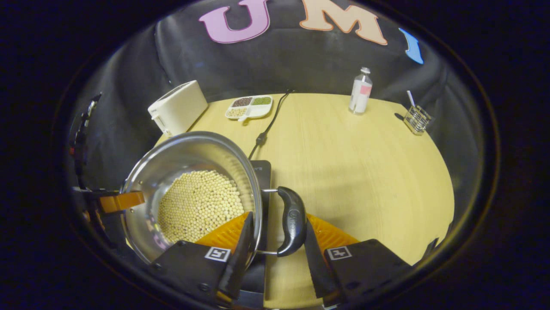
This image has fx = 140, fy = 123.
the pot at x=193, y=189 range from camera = 20 cm
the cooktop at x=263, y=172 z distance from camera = 23 cm
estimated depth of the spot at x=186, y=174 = 22 cm
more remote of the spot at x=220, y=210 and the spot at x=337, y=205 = The spot at x=337, y=205
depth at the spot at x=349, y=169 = 27 cm
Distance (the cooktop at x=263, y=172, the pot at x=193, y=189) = 13 cm
